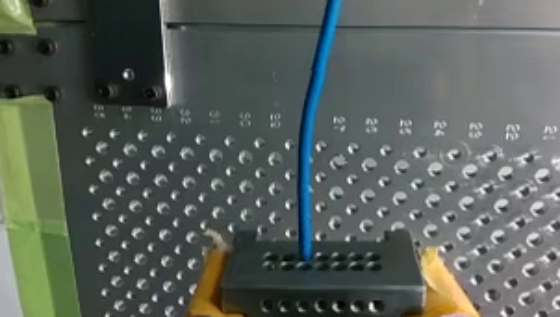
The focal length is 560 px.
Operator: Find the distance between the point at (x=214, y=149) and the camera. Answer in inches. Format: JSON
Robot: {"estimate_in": 14.3}
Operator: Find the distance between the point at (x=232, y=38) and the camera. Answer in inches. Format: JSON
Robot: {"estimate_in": 13.5}
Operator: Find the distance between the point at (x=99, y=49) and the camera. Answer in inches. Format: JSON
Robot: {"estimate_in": 14.3}
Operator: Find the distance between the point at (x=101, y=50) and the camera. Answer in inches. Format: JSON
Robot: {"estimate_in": 14.3}
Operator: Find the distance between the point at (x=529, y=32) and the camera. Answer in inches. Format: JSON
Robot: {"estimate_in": 11.8}
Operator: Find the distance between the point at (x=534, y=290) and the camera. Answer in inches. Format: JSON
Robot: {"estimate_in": 13.1}
